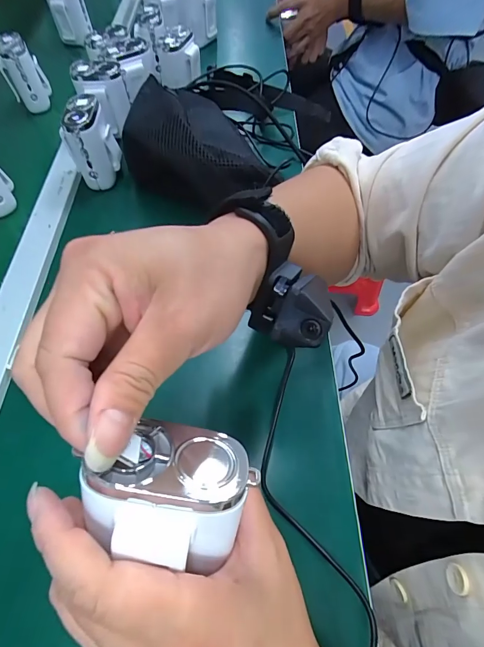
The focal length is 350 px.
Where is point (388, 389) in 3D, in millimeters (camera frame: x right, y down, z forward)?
(106, 49, 257)

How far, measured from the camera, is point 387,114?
73.8cm

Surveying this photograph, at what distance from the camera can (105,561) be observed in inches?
4.59

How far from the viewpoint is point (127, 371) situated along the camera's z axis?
126mm

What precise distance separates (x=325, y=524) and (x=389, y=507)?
7.2cm

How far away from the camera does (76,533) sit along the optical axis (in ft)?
0.396

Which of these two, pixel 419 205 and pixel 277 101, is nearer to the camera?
pixel 419 205

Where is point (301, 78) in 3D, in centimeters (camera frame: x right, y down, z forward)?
(12.6, -53.0, 79.4)

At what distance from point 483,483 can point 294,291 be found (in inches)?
5.70

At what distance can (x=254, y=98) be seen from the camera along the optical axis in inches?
18.57

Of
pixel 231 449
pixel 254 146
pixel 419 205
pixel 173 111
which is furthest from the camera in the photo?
pixel 254 146

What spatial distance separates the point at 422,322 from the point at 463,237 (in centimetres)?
6.3

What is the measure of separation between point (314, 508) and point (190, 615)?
0.765 ft

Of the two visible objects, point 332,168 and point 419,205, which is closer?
point 419,205

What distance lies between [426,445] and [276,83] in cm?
51.9

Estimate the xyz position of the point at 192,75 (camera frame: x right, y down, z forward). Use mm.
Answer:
(-77, -375, 548)

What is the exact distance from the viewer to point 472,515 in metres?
0.188

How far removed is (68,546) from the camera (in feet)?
0.381

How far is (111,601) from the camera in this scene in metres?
0.110

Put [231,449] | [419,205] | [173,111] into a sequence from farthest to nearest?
[173,111], [419,205], [231,449]

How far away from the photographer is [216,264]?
0.495 ft

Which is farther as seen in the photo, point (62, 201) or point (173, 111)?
point (62, 201)

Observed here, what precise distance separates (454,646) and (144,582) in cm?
20.0
